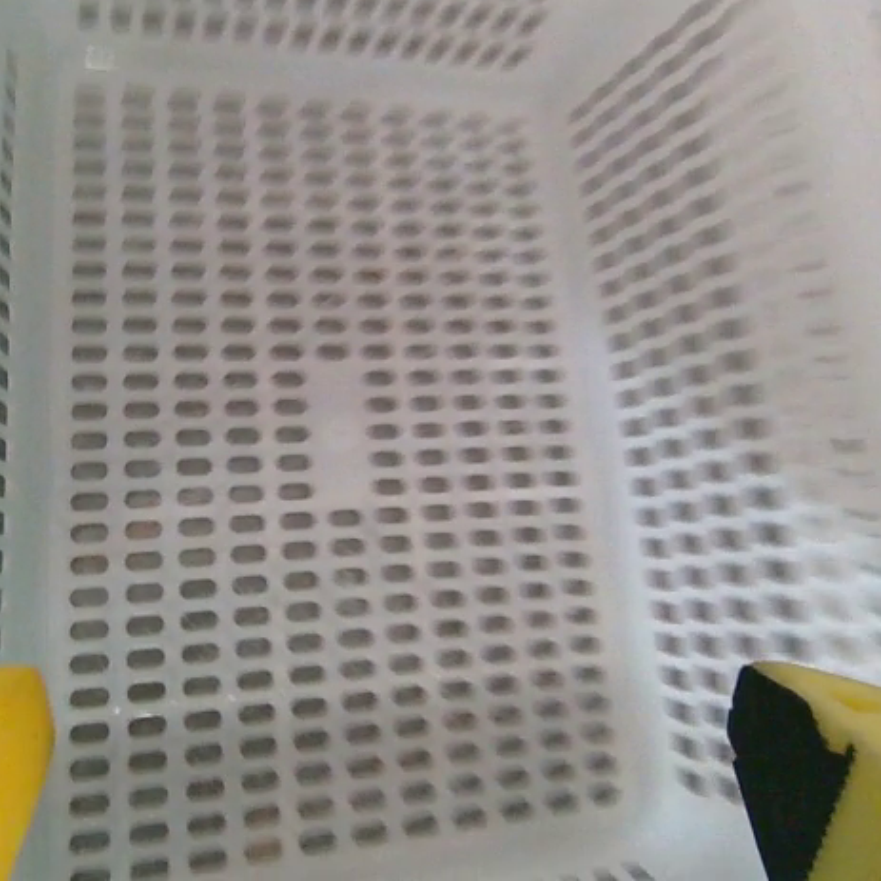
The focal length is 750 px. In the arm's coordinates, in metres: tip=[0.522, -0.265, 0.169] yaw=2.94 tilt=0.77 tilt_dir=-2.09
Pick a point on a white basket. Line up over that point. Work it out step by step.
White basket: at (387, 371)
Going straight down, the gripper lands at: (252, 663)
Gap right in the picture ~ 0.044 m
Gap up in the picture ~ 0.097 m
Picture right, in the arm's axes = (cos(yaw), sin(yaw)) = (cos(2.94), sin(2.94)) = (-0.980, 0.200)
Picture up, in the arm's axes = (-sin(yaw), cos(yaw)) = (-0.200, -0.980)
Move = gap right * picture right + gap up * picture up = 0.044 * (-0.980, 0.200) + 0.097 * (-0.200, -0.980) = (-0.063, -0.086) m
New position = tip + move = (0.522, -0.265) + (-0.063, -0.086) = (0.459, -0.351) m
Distance to move = sqrt((-0.063)**2 + (-0.086)**2) = 0.107 m
Lined up to begin with (within 0.02 m)? 0.107 >= 0.02, so no
